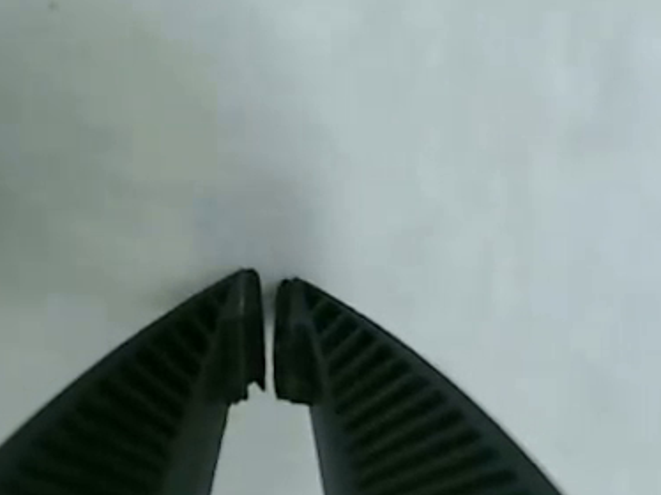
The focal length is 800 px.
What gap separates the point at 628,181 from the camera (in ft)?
0.40

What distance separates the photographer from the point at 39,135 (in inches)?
4.64

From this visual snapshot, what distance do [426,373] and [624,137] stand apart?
47 mm

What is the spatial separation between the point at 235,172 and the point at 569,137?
0.05 m

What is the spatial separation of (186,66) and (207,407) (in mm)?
48

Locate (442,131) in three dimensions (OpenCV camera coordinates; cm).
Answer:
(1.7, -1.7, 11.9)

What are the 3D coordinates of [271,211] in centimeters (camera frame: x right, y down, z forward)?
(-0.9, -0.6, 12.5)

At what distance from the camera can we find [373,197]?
124mm

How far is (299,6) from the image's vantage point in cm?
10.9

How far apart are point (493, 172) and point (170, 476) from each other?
6.4 centimetres

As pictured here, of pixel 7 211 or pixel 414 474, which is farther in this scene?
pixel 7 211

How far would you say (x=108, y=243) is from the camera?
12.7 centimetres

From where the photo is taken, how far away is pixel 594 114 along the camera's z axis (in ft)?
0.39

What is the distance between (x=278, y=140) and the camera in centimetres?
11.9

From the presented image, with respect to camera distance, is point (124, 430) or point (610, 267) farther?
point (610, 267)

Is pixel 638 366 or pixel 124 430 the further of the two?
pixel 638 366

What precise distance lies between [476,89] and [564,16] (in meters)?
0.01

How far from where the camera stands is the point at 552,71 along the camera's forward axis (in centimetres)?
11.4

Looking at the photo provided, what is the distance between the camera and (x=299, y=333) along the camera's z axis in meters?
0.12

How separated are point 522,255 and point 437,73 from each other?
0.03m

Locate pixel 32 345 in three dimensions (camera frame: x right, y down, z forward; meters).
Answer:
(-0.051, 0.017, 0.137)
